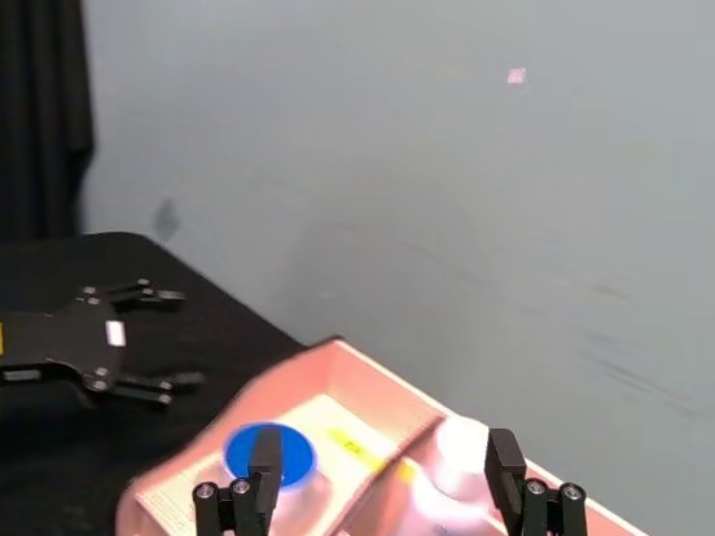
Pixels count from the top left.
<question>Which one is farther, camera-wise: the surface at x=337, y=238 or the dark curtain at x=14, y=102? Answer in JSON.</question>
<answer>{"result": "dark curtain at x=14, y=102"}</answer>
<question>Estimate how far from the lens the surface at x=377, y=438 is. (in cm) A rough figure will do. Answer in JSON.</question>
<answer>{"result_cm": 39}</answer>
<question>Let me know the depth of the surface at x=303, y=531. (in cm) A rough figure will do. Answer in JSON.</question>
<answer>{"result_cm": 30}</answer>
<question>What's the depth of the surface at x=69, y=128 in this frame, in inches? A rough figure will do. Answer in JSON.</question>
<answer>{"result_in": 34}</answer>
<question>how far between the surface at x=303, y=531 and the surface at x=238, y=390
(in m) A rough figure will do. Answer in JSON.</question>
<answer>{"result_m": 0.26}</answer>
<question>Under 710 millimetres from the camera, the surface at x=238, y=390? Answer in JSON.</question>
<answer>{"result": true}</answer>
